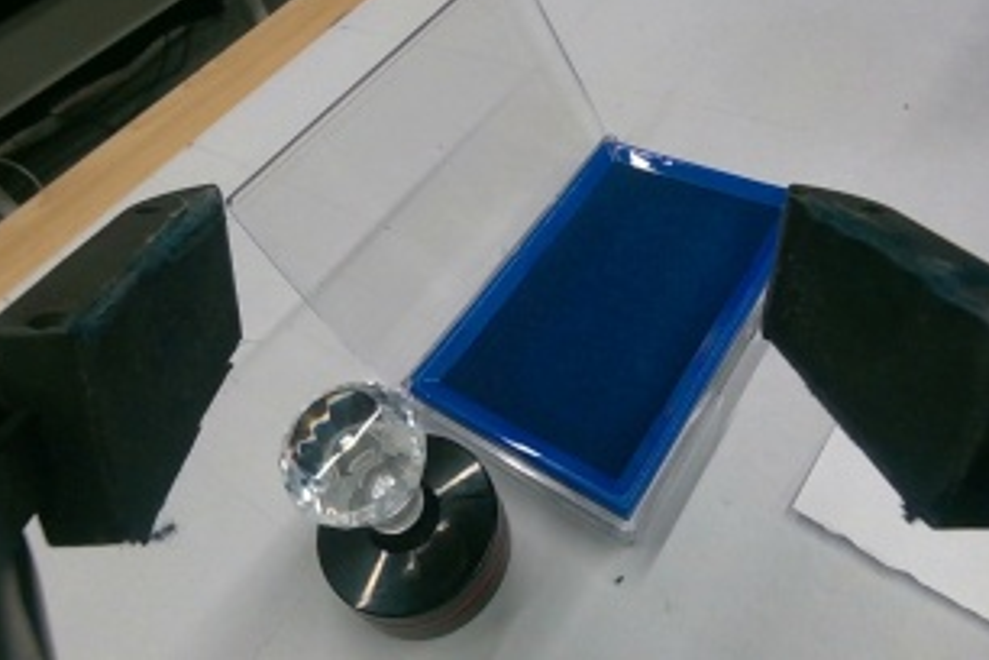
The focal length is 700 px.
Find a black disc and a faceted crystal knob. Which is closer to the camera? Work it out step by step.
Black disc: pixel (415, 577), depth ~ 18.2 cm
Faceted crystal knob: pixel (353, 457), depth ~ 15.5 cm
Depths: 15.5 < 18.2
Closer: faceted crystal knob
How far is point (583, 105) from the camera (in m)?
0.281
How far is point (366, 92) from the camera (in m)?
0.219
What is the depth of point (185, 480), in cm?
24.7
